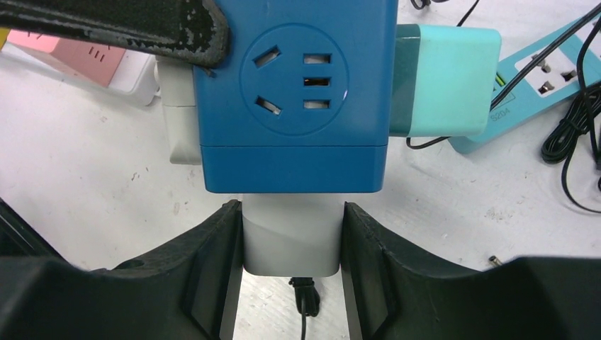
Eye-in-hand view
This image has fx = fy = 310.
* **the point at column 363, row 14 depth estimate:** 3in
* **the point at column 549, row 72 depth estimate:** 9in
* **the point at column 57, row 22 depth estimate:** 3in
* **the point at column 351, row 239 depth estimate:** 4in
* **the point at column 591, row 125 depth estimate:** 9in
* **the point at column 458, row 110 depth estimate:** 4in
